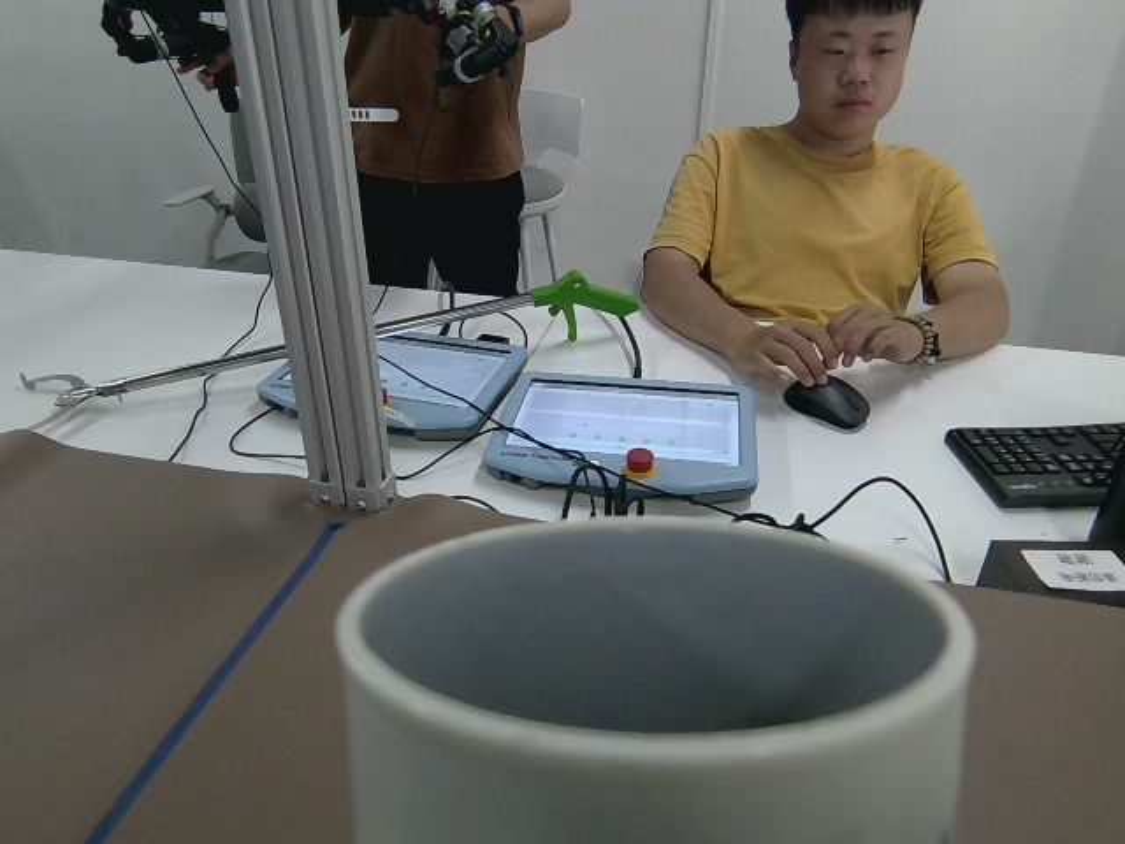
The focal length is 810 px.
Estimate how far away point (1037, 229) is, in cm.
223.6
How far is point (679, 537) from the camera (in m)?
0.16
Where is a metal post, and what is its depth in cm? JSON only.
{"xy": [327, 264], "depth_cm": 57.4}
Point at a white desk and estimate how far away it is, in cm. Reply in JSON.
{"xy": [106, 298], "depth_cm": 135.5}
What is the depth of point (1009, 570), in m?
0.68
